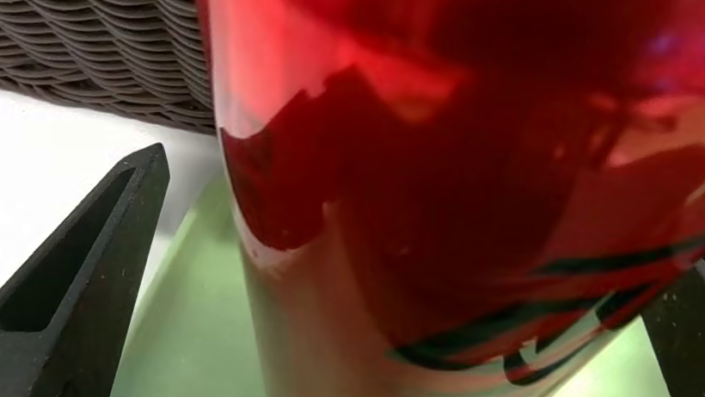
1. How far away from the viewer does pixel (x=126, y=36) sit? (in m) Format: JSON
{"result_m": 0.17}
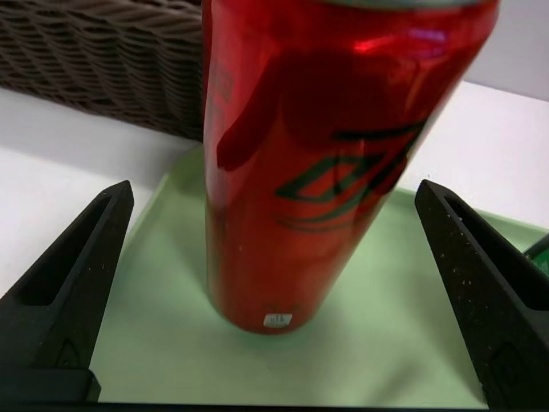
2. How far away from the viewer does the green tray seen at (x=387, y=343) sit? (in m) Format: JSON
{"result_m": 0.18}
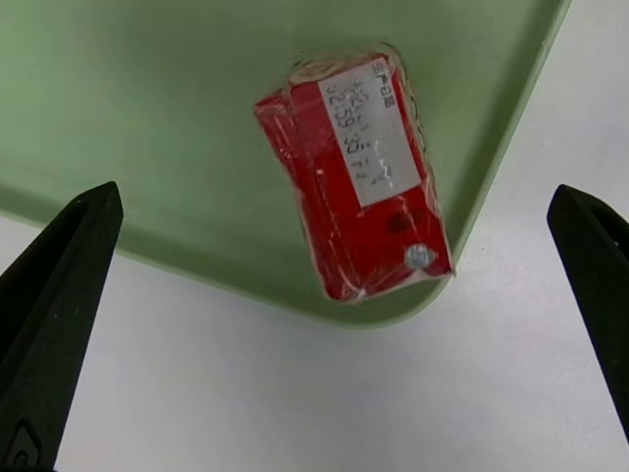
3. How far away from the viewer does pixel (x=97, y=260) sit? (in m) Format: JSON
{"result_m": 0.11}
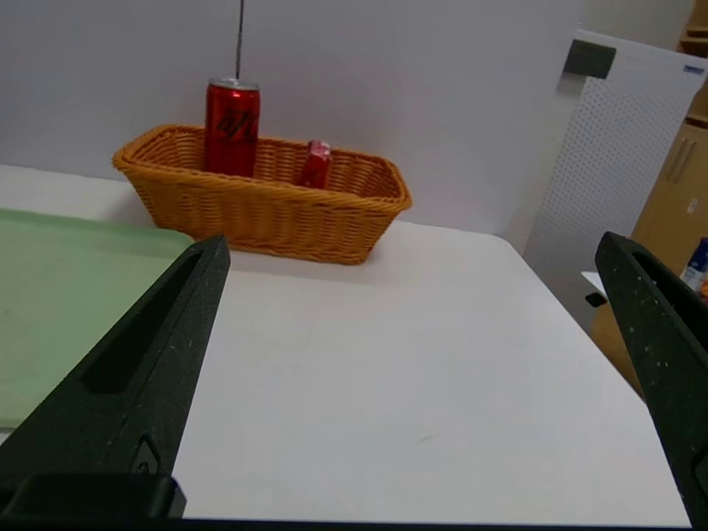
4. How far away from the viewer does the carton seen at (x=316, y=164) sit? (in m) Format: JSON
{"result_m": 0.56}
